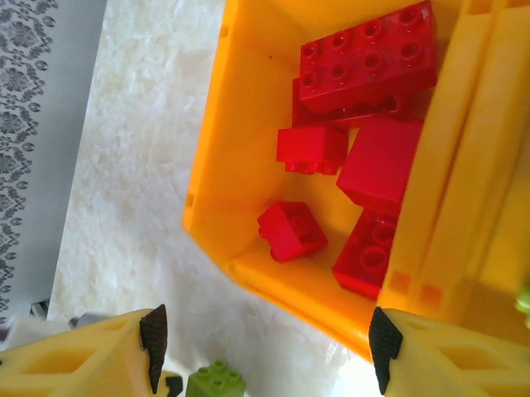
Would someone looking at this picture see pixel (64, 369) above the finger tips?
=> No
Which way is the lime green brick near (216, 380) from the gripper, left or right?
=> Left
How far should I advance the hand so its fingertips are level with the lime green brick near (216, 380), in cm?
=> Around 8.8 cm
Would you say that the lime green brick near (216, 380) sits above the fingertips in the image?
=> No
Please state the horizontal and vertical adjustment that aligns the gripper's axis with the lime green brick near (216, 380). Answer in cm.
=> 3.6 cm left; 14.9 cm down
